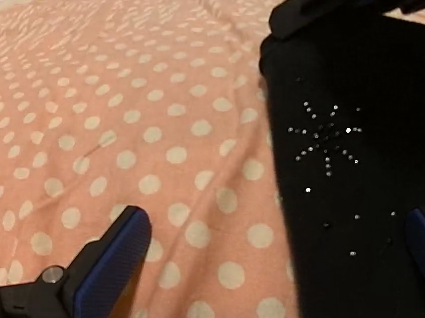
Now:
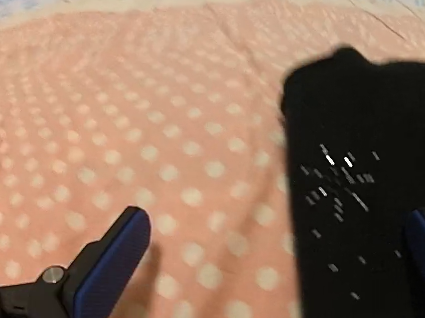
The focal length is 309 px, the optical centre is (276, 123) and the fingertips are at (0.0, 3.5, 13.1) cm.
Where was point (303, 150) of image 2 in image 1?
[291, 104]
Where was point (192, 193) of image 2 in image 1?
[177, 152]
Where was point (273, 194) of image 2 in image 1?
[261, 147]
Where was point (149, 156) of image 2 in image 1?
[132, 120]
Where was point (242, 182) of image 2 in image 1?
[229, 138]
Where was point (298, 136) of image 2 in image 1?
[281, 92]
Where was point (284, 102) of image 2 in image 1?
[262, 61]
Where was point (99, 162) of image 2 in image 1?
[79, 128]
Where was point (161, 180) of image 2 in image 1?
[145, 141]
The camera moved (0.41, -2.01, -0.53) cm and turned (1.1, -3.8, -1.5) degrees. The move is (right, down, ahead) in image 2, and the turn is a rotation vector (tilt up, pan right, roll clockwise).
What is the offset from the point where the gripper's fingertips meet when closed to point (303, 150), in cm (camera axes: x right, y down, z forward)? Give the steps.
In image 1: (291, 104)
Lens distortion: small
With the camera's turn undone = (291, 104) rotated by (-1.1, 3.8, 1.5) degrees = (312, 111)
Parallax in y = 111 - 150 = -39 px
Pixels from centre = 111 - 123 = -12 px
Depth = (focal length * move down - pixels from centre * move ahead) / parallax = (309 * (-2.01) - (-12) * (-0.53)) / (-39) = (-621.09 - 6.36) / (-39) = -627.45 / (-39) = 16.1 cm
Right of the camera = (x - centre x) * depth / focal length = (303 - 276) * 16.1 / 309 = 1.4 cm
Down from the camera = (y - centre y) * depth / focal length = (150 - 123) * 16.1 / 309 = 1.4 cm
Offset = (right, down, depth) - fingertips = (1.4, 1.4, 16.1) - (0.0, 3.5, 13.1) = (1.4, -2.1, 3.0) cm
If I closed now, would that point be between the fingertips? no
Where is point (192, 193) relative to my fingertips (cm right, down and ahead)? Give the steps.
In image 1: (177, 152)
Lens distortion: small
With the camera's turn undone = (177, 152) rotated by (-1.1, 3.8, 1.5) degrees = (198, 155)
Parallax in y = 155 - 193 = -38 px
Pixels from centre = 155 - 123 = 32 px
Depth = (focal length * move down - pixels from centre * move ahead) / parallax = (309 * (-2.01) - 32 * (-0.53)) / (-38) = (-621.09 - (-16.96)) / (-38) = -604.13 / (-38) = 15.9 cm
Right of the camera ≈ -4.5 cm
Down from the camera ≈ 3.8 cm
Offset = (right, down, depth) - fingertips = (-4.5, 3.8, 15.9) - (0.0, 3.5, 13.1) = (-4.5, 0.3, 2.8) cm
If I closed now, would that point be between the fingertips? no
